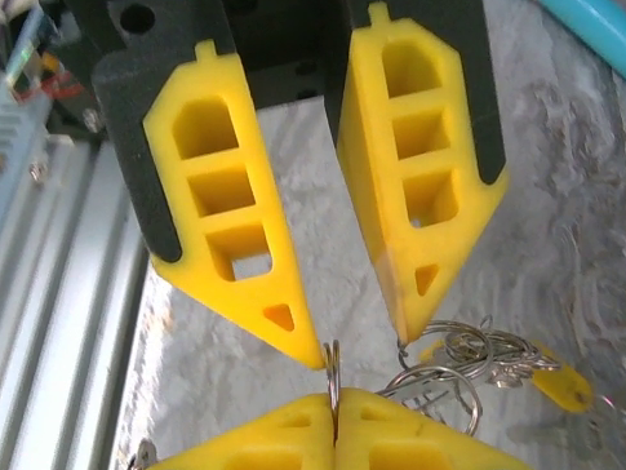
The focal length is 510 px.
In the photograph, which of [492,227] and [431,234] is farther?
[492,227]

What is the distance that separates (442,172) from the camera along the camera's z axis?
0.097 meters

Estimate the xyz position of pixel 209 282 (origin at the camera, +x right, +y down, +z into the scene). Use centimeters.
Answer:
(-1.9, 0.9, 9.5)

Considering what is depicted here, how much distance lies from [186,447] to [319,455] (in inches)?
8.95

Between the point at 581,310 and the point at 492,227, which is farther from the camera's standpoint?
the point at 492,227

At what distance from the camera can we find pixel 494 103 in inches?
3.80

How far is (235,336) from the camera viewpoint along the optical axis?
296 millimetres

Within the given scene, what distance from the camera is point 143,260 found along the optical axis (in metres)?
0.319

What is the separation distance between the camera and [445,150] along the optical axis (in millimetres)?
96

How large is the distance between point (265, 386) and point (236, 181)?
209mm

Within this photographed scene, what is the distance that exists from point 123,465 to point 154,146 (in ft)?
0.762

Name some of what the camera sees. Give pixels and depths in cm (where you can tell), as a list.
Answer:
- yellow-headed key [560,384]: 28.0 cm
- keyring [332,368]
- teal stick [599,26]: 37.5 cm

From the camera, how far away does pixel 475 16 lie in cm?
9.4

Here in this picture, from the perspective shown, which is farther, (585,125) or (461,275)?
(585,125)

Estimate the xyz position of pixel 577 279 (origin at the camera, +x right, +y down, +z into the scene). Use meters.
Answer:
(0.167, 0.028, 0.312)

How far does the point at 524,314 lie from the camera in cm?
30.2

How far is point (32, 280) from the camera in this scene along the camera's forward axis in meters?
0.312

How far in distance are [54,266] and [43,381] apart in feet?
0.229
